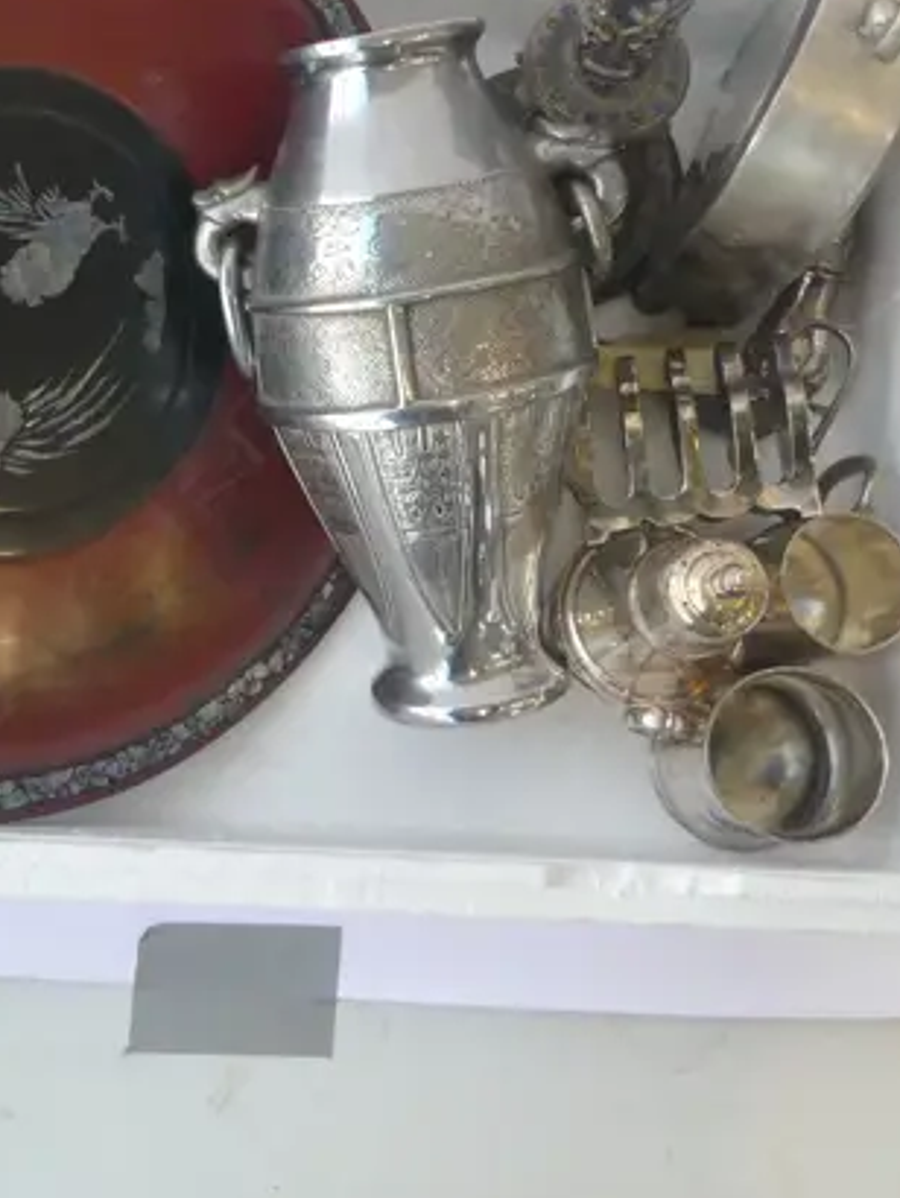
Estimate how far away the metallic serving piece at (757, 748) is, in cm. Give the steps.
Edges: (652, 759), (888, 759)
Physical size ≈ 8.5 cm
Size in the image = 888 - 652 = 236 px
Focal length ≈ 1860 px
Distance = focal length * physical size / size in the image = 1860 * 8.5 / 236 = 67.0 cm
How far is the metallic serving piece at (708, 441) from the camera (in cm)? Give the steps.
Edges: (574, 437), (826, 416)
Physical size ≈ 9.4 cm
Size in the image = sqrt((826 - 574)^2 + (437 - 416)^2) = 253 px
Distance = focal length * physical size / size in the image = 1860 * 9.4 / 253 = 69.1 cm
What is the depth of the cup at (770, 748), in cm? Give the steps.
Edges: (652, 759), (888, 759)
Physical size ≈ 8.5 cm
Size in the image = 888 - 652 = 236 px
Distance = focal length * physical size / size in the image = 1860 * 8.5 / 236 = 67.0 cm
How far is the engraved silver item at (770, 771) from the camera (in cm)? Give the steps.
Edges: (653, 759), (888, 759)
Physical size ≈ 8.5 cm
Size in the image = 888 - 653 = 235 px
Distance = focal length * physical size / size in the image = 1860 * 8.5 / 235 = 67.3 cm
